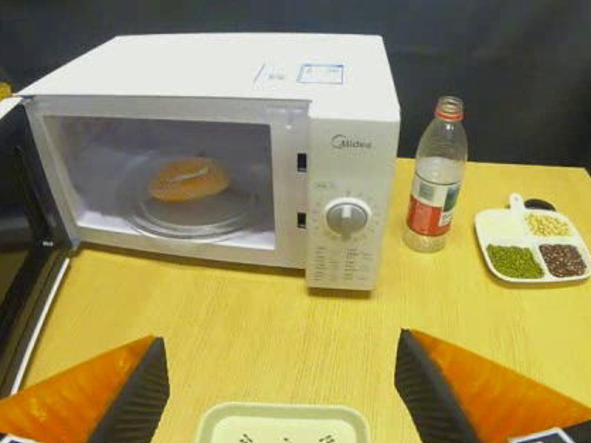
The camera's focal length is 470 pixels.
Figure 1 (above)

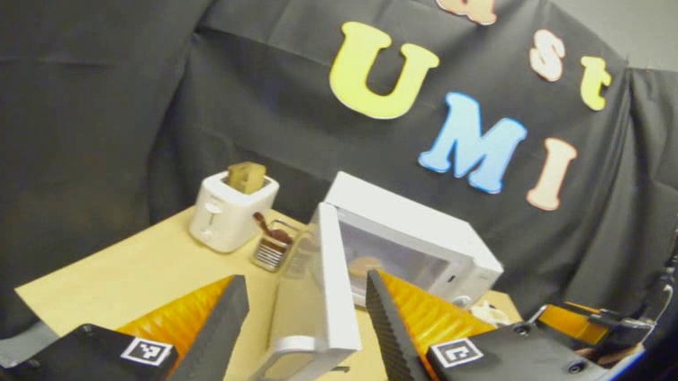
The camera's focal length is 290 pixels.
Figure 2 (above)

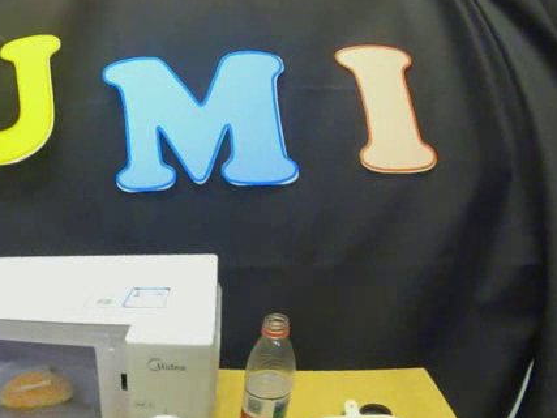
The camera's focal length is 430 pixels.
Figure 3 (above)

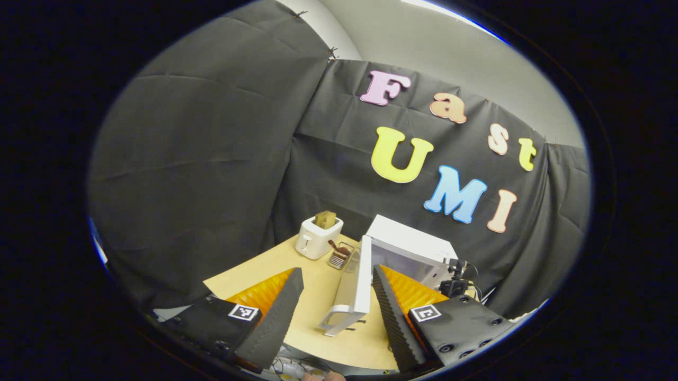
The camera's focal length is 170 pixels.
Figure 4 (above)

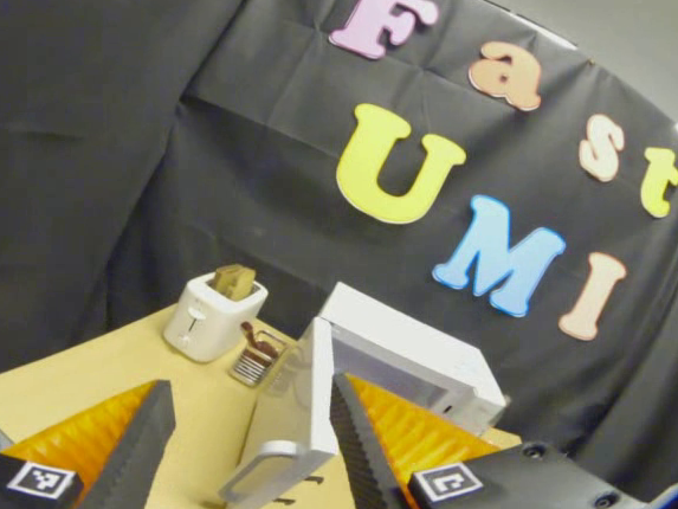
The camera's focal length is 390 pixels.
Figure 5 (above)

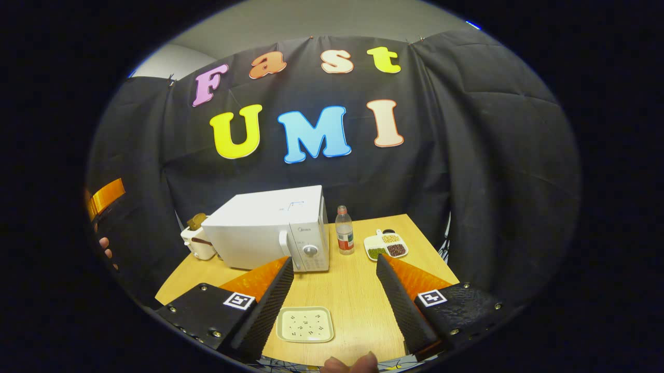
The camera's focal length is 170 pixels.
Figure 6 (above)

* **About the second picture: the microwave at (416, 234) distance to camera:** 59 centimeters
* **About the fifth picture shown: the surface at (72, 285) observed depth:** 93 centimeters
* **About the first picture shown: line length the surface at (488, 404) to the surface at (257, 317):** 41 centimeters
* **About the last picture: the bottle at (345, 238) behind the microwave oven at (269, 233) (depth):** 12 centimeters
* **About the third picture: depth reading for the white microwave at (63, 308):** 37 centimeters
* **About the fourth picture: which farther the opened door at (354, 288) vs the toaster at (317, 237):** the toaster
